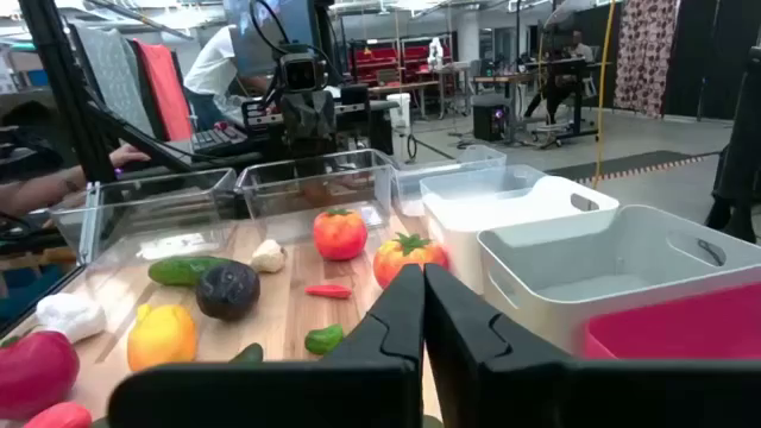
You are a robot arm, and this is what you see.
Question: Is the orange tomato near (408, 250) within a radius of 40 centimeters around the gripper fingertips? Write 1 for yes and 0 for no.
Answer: 1

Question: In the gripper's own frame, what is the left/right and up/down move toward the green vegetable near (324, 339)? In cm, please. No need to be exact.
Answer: left: 7 centimeters, down: 17 centimeters

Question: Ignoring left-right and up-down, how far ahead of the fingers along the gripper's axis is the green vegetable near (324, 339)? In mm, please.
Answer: 186 millimeters

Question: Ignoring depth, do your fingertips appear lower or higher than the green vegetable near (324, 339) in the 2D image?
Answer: higher

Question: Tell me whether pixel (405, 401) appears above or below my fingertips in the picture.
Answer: below

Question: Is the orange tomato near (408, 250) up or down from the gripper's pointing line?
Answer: down

